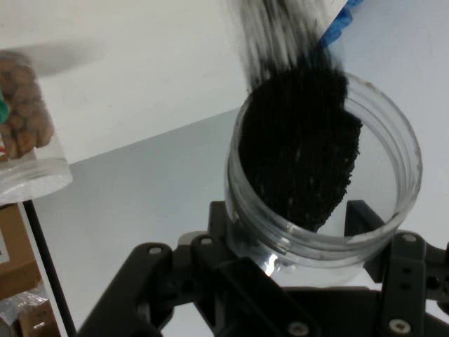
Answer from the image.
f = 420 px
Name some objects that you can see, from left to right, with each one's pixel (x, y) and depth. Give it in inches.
- clear plastic bag: [10, 308]; 48.6 in
- cardboard box: [20, 273]; 46.6 in
- clear jar of nuts: [34, 163]; 13.8 in
- cardboard box: [39, 321]; 49.3 in

